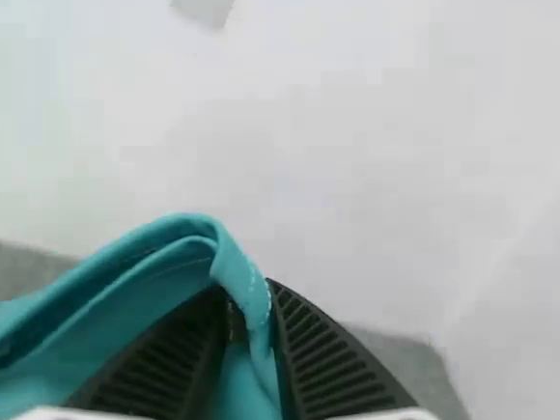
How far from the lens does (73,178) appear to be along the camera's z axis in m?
0.537

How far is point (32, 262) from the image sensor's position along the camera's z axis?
54.1 cm

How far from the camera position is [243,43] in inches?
18.90

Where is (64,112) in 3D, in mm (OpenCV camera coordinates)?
(-244, -111, 497)

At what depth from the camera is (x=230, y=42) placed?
0.478 m

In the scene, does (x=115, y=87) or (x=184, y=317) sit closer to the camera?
(x=184, y=317)

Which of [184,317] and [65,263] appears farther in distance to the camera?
[65,263]

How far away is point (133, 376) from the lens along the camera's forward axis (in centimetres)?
8.7

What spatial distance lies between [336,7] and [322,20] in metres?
0.019

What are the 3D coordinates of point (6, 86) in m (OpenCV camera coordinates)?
(-0.298, -0.135, 0.476)

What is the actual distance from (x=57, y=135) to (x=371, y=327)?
1.726ft

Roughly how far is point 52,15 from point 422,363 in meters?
0.668

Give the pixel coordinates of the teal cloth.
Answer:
(111,295)

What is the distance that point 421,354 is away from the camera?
0.689 meters

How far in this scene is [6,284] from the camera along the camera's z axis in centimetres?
50.2

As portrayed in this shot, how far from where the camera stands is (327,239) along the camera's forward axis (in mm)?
625

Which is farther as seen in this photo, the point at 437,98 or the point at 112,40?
the point at 437,98

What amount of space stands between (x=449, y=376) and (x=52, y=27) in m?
0.702
